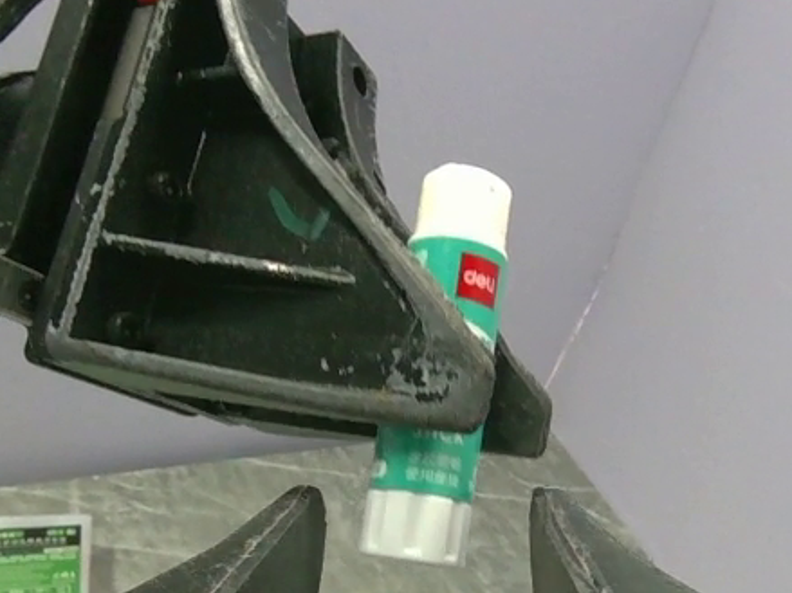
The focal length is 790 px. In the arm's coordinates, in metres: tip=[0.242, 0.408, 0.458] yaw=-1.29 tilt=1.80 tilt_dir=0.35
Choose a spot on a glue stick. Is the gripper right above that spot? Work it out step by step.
Glue stick: pixel (424, 458)
Going straight down, the gripper lands at: (427, 507)
Gap right in the picture ≈ -0.004 m
Gap up in the picture ≈ -0.004 m
Picture right, in the arm's axes = (cos(yaw), sin(yaw)) = (cos(-1.29), sin(-1.29)) = (0.277, -0.961)
Picture up, in the arm's axes = (-sin(yaw), cos(yaw)) = (0.961, 0.277)
Move = gap right × picture right + gap up × picture up = -0.004 × (0.277, -0.961) + (-0.004) × (0.961, 0.277) = (-0.005, 0.003) m
Goal = tip + move = (0.242, 0.408) + (-0.005, 0.003) = (0.237, 0.411) m
Length of the move = √((-0.005)² + 0.003²) = 0.006 m
Lined up (within 0.02 m)? 0.006 < 0.02, so yes
